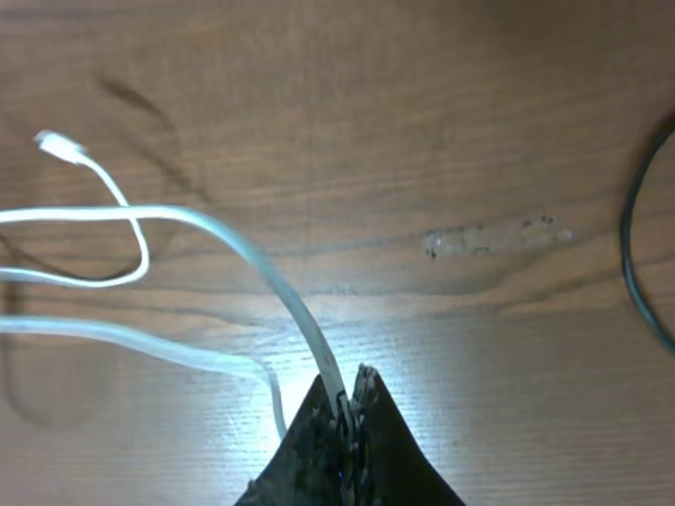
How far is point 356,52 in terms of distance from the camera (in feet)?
0.829

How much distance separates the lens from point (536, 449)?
276 mm

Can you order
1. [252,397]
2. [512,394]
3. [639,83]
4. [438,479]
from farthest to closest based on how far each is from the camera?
[252,397] > [512,394] > [639,83] > [438,479]

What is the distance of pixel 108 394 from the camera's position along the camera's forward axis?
0.308m

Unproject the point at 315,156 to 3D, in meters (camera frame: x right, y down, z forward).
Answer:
(-0.013, -0.056, 0.265)

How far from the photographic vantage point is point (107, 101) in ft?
0.902

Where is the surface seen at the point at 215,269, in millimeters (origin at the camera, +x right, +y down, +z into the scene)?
(-76, 10, 283)

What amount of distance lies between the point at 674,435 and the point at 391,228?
203 millimetres

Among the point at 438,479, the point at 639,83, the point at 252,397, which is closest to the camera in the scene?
the point at 438,479

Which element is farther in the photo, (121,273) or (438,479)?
(121,273)

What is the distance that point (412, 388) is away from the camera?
280 mm

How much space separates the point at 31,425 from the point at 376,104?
32.2 centimetres

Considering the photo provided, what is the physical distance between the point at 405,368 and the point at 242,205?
140mm

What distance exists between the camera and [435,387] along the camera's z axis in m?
0.278

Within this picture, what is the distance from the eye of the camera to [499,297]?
264 millimetres

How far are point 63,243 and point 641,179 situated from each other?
34.7 cm

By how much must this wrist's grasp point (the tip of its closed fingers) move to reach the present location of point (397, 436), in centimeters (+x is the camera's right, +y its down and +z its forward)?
(0.9, -0.8, -2.9)

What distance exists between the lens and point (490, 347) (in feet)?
0.884

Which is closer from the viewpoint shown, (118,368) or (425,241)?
(425,241)

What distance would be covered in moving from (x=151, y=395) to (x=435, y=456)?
0.621 feet

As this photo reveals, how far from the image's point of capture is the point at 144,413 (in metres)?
0.307

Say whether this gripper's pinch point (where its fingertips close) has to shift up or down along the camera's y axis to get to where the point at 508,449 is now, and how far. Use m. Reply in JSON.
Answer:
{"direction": "down", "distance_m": 0.085}

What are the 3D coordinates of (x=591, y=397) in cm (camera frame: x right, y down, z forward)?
(14.9, 8.4, 26.7)

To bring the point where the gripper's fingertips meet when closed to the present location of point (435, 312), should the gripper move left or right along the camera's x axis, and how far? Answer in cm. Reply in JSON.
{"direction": "right", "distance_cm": 5.8}

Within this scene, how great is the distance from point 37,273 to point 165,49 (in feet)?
0.554

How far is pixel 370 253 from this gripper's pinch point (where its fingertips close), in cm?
17.9

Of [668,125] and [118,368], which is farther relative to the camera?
[118,368]
